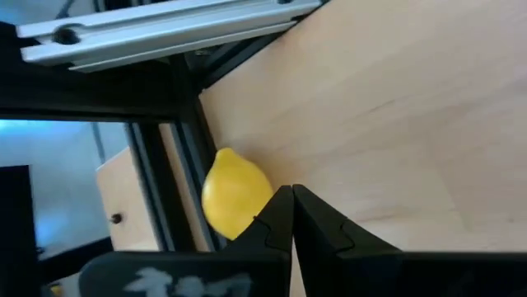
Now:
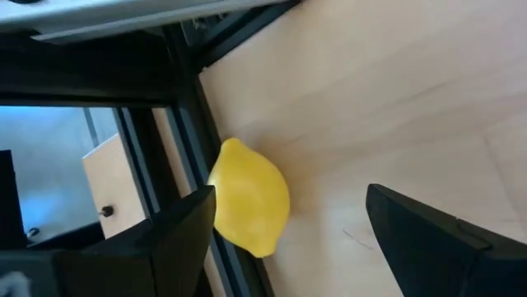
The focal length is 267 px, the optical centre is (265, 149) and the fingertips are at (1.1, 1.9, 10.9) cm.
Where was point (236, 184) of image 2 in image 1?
[228, 185]
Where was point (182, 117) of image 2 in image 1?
[184, 131]
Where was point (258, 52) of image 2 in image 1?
[249, 75]
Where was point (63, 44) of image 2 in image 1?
[89, 72]
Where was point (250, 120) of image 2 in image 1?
[242, 132]
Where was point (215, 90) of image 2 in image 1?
[212, 108]
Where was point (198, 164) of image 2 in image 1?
[197, 172]
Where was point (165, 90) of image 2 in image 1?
[170, 108]
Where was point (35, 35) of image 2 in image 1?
[71, 67]
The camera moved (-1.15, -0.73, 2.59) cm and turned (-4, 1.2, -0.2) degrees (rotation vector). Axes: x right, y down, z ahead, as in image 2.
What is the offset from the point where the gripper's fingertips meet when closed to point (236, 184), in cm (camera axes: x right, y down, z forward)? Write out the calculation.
Match in image 1: (228, 185)
Lens distortion: small
Without the rotation = (228, 185) rotated by (4, -1.2, 0.2) degrees = (222, 166)
Disparity in y = 166 - 184 = -18 px
Pixels from centre = 166 - 149 = 17 px
Depth = (focal length * move down - pixels from centre * move ahead) / disparity = (267 * (-0.73) - 17 * 2.59) / (-18) = (-194.91 - 44.03) / (-18) = -238.94 / (-18) = 13.3 cm
Right of the camera = (x - centre x) * depth / focal length = (236 - 265) * 13.3 / 267 = -1.4 cm
Down from the camera = (y - centre y) * depth / focal length = (184 - 149) * 13.3 / 267 = 1.7 cm
Offset = (right, down, depth) - fingertips = (-1.4, 1.7, 13.3) - (1.1, 1.9, 10.9) = (-2.5, -0.2, 2.4) cm
Is that point where the fingertips would close? no
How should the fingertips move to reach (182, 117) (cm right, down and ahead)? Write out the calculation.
Match in image 1: (184, 131)
Lens distortion: small
Without the rotation = (184, 131) rotated by (4, -1.2, 0.2) degrees = (177, 112)
Disparity in x = 177 - 182 = -5 px, too small to triangulate
Depth ≈ 17.2 cm
Right of the camera = (x - centre x) * depth / focal length = (182 - 265) * 17.2 / 267 = -5.3 cm
Down from the camera = (y - centre y) * depth / focal length = (117 - 149) * 17.2 / 267 = -2.1 cm
Offset = (right, down, depth) - fingertips = (-5.3, -2.1, 17.2) - (1.1, 1.9, 10.9) = (-6.4, -4.0, 6.3) cm
Is that point where the fingertips would close? no
